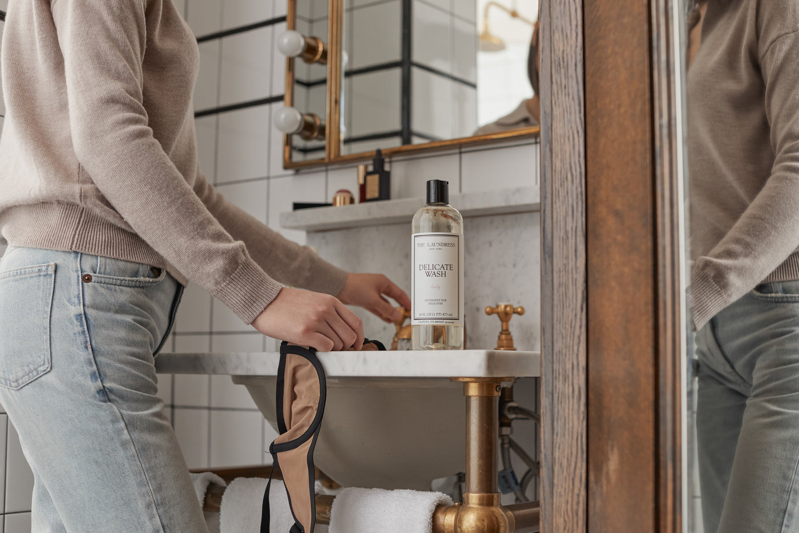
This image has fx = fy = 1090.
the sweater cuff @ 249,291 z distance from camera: 1.40 m
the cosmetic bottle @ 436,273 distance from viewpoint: 1.44 m
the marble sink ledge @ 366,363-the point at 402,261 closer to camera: The marble sink ledge @ 366,363
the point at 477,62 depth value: 2.10 m
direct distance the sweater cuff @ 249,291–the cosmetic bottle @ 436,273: 0.25 m
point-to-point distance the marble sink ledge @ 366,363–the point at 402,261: 0.78 m
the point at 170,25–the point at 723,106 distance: 0.83 m
